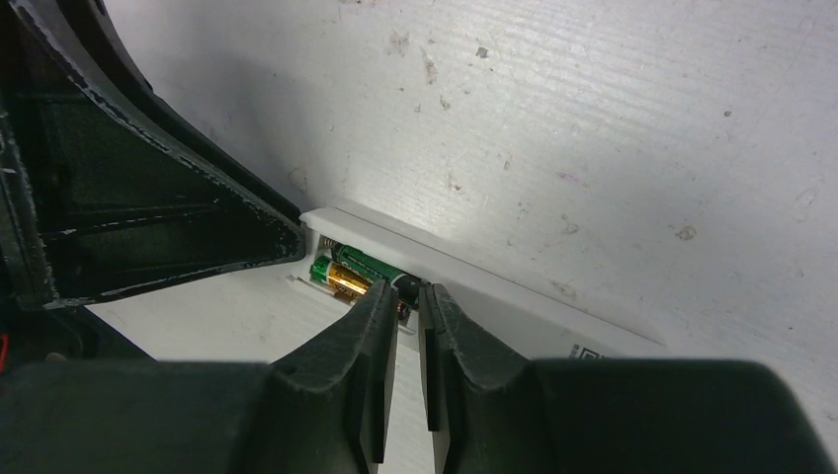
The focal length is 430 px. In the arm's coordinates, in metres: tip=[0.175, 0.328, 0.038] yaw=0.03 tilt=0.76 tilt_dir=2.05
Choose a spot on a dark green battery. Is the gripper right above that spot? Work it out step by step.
Dark green battery: at (347, 256)
Going straight down, the gripper lands at: (416, 282)
Gap right in the image ≈ -0.031 m
Gap up in the image ≈ 0.007 m
Image right, in the arm's axes = (cos(yaw), sin(yaw)) = (cos(0.03), sin(0.03)) = (1.000, 0.030)
Image up, in the arm's axes = (-sin(yaw), cos(yaw)) = (-0.030, 1.000)
Move = gap right · image right + gap up · image up = -0.031 · (1.000, 0.030) + 0.007 · (-0.030, 1.000) = (-0.031, 0.006) m
New position = tip + move = (0.175, 0.328) + (-0.031, 0.006) = (0.144, 0.334) m
Length of the move = √((-0.031)² + 0.006²) = 0.032 m
Lined up (within 0.02 m)? 0.032 ≥ 0.02, so no
